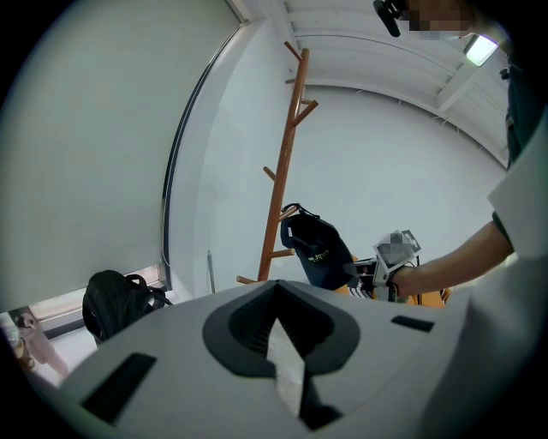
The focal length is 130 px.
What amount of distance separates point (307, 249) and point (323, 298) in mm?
264

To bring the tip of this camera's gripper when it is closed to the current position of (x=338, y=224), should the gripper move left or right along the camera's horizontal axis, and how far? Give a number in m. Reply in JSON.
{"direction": "right", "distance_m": 0.686}

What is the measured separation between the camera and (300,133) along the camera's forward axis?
134.7 centimetres

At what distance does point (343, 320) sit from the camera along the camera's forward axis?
0.172 ft

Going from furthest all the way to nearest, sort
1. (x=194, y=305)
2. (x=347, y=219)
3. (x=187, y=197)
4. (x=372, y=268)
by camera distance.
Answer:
(x=347, y=219) > (x=187, y=197) > (x=372, y=268) > (x=194, y=305)

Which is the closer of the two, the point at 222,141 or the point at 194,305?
the point at 194,305

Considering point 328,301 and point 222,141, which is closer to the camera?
point 328,301

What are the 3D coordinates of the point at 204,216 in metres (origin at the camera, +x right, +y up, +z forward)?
(-0.328, 0.016, 0.567)

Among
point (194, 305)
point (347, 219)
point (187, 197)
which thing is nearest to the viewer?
point (194, 305)

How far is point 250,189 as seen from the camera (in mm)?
903

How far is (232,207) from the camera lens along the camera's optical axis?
75.7cm

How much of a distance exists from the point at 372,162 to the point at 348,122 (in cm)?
55.6

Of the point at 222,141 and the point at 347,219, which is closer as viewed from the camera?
the point at 222,141

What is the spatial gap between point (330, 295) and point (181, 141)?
840 mm

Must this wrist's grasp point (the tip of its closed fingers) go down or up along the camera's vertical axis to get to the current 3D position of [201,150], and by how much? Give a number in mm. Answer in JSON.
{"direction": "up", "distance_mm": 360}

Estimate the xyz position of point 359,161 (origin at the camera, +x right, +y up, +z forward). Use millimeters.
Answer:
(924, 630, 1178)

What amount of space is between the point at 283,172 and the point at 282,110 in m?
1.300

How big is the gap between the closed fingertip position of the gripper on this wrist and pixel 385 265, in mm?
233

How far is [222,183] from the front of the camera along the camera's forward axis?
62.9 cm

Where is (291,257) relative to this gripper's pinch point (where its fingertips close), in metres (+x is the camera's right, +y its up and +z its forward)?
(0.200, -0.387, 1.349)

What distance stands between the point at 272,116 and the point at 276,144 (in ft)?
0.916

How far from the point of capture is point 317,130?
1289 millimetres

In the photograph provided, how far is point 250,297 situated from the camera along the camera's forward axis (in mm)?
77

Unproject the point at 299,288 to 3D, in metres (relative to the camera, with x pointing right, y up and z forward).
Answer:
(0.020, -0.053, 0.092)

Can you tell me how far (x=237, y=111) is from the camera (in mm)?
574

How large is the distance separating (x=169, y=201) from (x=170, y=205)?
0.025 m

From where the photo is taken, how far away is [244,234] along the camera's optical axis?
95.6cm
